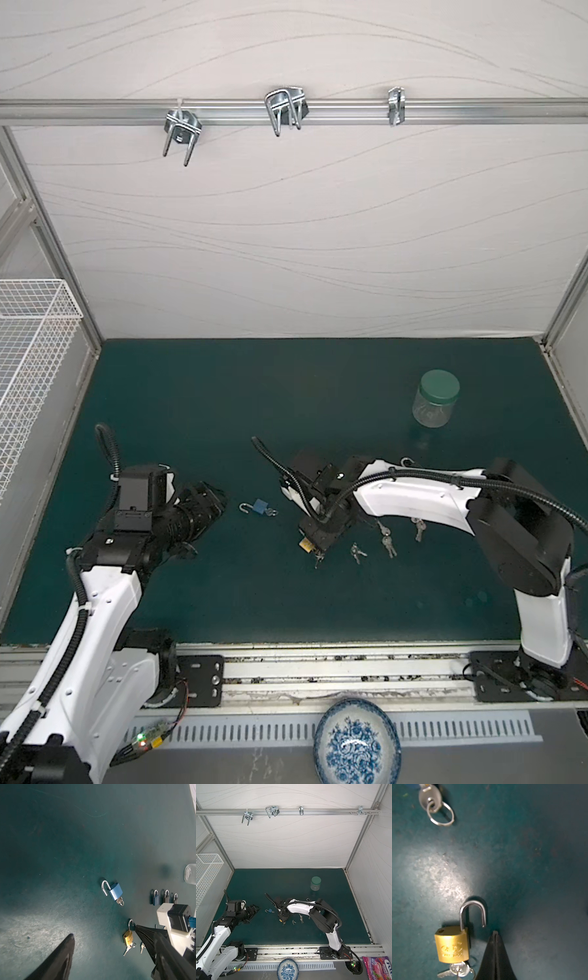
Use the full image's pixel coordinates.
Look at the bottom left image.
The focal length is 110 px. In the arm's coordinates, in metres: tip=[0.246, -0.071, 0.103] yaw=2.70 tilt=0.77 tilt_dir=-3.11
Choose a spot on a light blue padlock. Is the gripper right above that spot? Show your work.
Light blue padlock: pixel (116, 892)
Spot straight below the gripper: (69, 906)
Offset right in the image ≈ 0.084 m
Offset up in the image ≈ 0.009 m
Image right, in the arm's axes = (cos(yaw), sin(yaw)) = (cos(2.70), sin(2.70)) = (-0.904, 0.427)
Image up, in the arm's axes = (-sin(yaw), cos(yaw)) = (-0.427, -0.904)
Move = offset right × image right + offset up × image up = 0.084 × (-0.904, 0.427) + 0.009 × (-0.427, -0.904) = (-0.080, 0.028) m
Target = tip + move = (0.246, -0.071) + (-0.080, 0.028) = (0.166, -0.043) m
Length of the move = √((-0.080)² + 0.028²) = 0.085 m
Lined up (within 0.02 m)? 0.085 ≥ 0.02, so no
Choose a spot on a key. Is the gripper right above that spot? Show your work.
Key: pixel (120, 901)
Spot straight below the gripper: (69, 906)
Offset right in the image ≈ 0.102 m
Offset up in the image ≈ -0.014 m, after correcting for the viewing angle (in raw pixels, the point is above the landing spot)
Image right, in the arm's axes = (cos(yaw), sin(yaw)) = (cos(2.70), sin(2.70)) = (-0.904, 0.427)
Image up, in the arm's axes = (-sin(yaw), cos(yaw)) = (-0.427, -0.904)
Move = offset right × image right + offset up × image up = 0.102 × (-0.904, 0.427) + (-0.014) × (-0.427, -0.904) = (-0.086, 0.056) m
Target = tip + move = (0.246, -0.071) + (-0.086, 0.056) = (0.160, -0.015) m
Length of the move = √((-0.086)² + 0.056²) = 0.103 m
Lined up (within 0.02 m)? 0.103 ≥ 0.02, so no
